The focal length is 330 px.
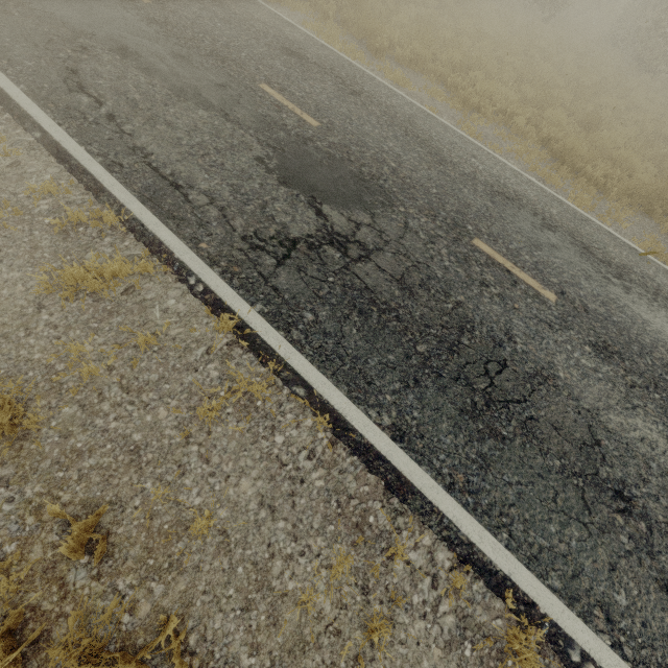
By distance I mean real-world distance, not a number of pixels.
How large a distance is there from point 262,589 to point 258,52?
9265mm

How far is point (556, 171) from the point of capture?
27.8 feet

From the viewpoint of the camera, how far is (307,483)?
305cm

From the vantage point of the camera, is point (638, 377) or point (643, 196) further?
point (643, 196)

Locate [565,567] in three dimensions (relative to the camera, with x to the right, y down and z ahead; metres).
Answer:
(2.11, 2.13, 3.04)

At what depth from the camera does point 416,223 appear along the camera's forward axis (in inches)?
205

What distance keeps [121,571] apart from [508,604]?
313 cm

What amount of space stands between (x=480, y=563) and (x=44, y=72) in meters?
8.50

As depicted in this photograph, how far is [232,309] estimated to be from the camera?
368 centimetres

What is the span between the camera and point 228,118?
548 cm

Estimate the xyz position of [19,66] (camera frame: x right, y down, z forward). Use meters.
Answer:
(-4.71, -4.01, 5.00)

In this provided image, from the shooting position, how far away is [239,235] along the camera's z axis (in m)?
4.23

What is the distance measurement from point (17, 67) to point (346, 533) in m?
7.76

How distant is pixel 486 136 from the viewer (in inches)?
337

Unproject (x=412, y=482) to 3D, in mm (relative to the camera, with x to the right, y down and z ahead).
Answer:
(743, 1402, 3148)

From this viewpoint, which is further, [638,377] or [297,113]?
[297,113]

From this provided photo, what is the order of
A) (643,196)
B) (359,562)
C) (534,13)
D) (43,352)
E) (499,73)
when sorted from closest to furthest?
(359,562), (43,352), (643,196), (499,73), (534,13)

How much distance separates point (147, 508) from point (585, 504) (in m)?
4.11

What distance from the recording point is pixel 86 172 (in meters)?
4.25

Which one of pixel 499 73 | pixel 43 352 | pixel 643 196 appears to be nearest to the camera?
pixel 43 352

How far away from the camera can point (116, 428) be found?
2.91 metres

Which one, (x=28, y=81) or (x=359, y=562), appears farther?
(x=28, y=81)

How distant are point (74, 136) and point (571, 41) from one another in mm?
24545
